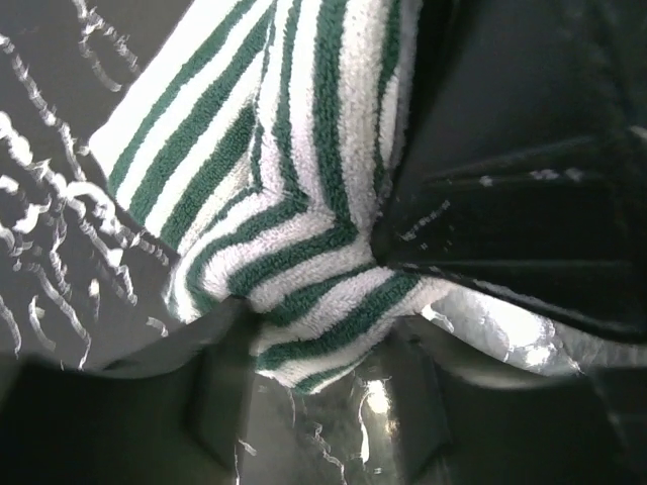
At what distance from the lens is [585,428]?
43 mm

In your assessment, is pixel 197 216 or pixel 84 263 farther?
pixel 84 263

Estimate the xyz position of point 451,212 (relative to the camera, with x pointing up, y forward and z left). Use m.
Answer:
(0.007, 0.080, -0.026)

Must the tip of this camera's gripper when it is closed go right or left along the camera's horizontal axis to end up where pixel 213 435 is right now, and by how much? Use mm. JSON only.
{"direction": "left", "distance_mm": 26}

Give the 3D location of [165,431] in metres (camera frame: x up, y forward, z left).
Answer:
(-0.032, 0.068, 0.028)

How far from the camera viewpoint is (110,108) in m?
0.182

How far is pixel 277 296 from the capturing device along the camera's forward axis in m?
0.124

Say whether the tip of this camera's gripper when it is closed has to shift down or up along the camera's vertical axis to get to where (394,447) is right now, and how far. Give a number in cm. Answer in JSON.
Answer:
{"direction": "down", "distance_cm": 7.5}

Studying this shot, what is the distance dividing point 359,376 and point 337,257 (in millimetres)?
86

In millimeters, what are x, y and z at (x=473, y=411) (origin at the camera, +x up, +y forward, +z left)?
(-28, 66, -25)

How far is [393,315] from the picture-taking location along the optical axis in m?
0.126

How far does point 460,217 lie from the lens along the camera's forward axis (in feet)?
0.256

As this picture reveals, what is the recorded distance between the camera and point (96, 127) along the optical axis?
0.606 ft

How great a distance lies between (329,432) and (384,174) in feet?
0.464

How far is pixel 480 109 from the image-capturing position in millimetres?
62

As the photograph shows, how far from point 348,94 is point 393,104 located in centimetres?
1.0

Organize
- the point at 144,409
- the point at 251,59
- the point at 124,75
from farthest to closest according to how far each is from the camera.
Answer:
1. the point at 124,75
2. the point at 251,59
3. the point at 144,409

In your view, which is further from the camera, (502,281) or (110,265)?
(110,265)

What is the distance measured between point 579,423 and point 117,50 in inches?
8.36

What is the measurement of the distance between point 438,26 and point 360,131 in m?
0.029

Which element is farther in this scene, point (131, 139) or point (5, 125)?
point (5, 125)

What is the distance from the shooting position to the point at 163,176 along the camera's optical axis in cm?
15.9

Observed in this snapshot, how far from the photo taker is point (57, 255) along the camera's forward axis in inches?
7.81

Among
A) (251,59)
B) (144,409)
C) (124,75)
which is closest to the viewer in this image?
(144,409)

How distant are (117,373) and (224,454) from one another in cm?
5.8

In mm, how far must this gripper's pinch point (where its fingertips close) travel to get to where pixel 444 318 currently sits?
60

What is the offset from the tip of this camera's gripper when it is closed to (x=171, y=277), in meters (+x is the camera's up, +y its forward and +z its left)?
(0.004, 0.040, 0.072)
